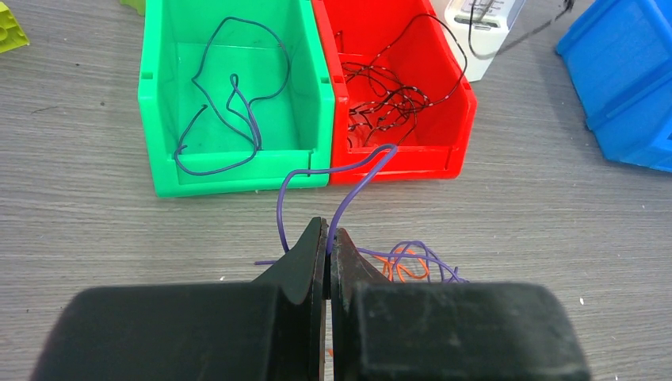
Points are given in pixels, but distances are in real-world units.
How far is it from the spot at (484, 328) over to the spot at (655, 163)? 49.4cm
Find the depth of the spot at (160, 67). 21.4cm
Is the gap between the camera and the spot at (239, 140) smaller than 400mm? Yep
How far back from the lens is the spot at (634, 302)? 32.5cm
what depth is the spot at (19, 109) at 25.6cm
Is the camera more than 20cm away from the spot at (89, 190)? Yep
